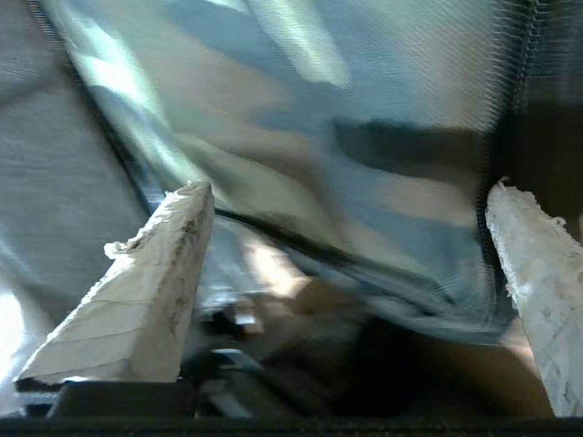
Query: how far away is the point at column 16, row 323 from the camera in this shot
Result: 64.7 cm
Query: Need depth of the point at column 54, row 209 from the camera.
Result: 64.5 cm
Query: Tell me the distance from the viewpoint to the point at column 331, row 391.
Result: 38.3 cm
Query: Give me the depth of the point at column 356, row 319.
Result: 46.5 cm
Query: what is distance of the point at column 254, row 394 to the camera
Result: 39.4 cm
